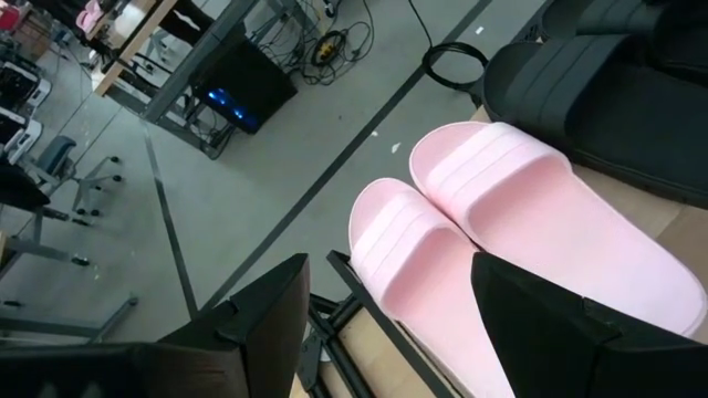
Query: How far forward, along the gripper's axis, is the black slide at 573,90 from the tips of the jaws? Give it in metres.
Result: Still 0.192 m.
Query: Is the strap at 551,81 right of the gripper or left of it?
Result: Pretty sure it's right.
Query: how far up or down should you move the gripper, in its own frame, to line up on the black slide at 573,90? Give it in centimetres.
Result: Move the gripper 4.3 cm up.
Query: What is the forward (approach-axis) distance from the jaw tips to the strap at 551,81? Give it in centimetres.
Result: 21.2 cm ahead.
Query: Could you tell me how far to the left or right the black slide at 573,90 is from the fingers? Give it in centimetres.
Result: My estimate is 15.7 cm to the right.
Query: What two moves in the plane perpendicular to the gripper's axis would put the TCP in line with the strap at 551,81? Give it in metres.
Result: Shift 0.148 m to the right and 0.049 m up.
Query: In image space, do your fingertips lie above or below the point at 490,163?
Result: The fingertips appear below the point at 490,163 in the photo.
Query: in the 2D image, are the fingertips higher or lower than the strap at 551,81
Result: In the 2D image, the fingertips appear lower than the strap at 551,81.
